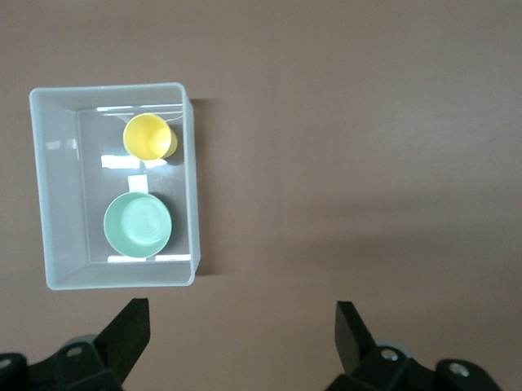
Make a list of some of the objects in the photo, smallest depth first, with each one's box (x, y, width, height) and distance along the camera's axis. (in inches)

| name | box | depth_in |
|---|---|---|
| yellow cup | [123, 113, 55, 47] | 22.1 |
| white plastic bin | [29, 83, 172, 207] | 23.4 |
| mint green bowl | [104, 192, 68, 66] | 23.7 |

